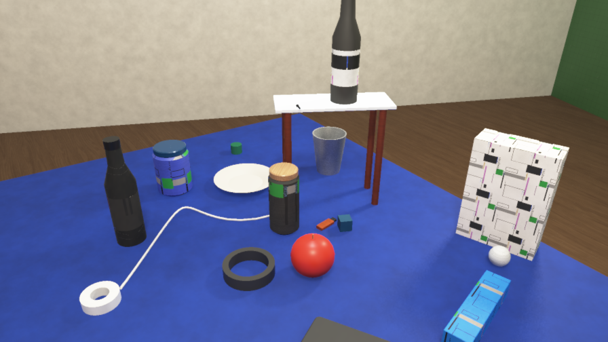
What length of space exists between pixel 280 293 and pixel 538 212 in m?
0.511

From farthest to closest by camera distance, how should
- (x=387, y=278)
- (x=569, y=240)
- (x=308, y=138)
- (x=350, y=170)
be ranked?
(x=569, y=240), (x=308, y=138), (x=350, y=170), (x=387, y=278)

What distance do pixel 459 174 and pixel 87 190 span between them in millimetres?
1983

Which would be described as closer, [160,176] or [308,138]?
[160,176]

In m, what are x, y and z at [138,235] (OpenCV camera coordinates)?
(-0.344, 0.135, 0.931)

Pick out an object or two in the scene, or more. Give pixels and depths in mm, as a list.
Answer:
- cup (328, 149): 1167 mm
- ball (499, 256): 859 mm
- bottle (123, 197): 877 mm

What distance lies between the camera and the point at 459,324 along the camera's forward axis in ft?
2.291

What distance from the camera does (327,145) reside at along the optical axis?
116.0cm

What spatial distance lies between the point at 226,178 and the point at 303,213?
0.255 meters

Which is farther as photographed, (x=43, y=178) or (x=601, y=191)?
(x=601, y=191)

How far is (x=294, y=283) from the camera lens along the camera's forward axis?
83.3 cm

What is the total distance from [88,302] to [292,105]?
0.540 metres

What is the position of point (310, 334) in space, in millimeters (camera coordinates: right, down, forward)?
(10, 261, 711)

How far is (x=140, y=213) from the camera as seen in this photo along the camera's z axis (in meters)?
0.924

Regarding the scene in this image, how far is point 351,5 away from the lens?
89.0cm

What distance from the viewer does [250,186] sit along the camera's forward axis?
1147 mm

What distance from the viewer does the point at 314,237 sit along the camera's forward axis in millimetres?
831

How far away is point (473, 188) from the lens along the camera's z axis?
0.913 metres
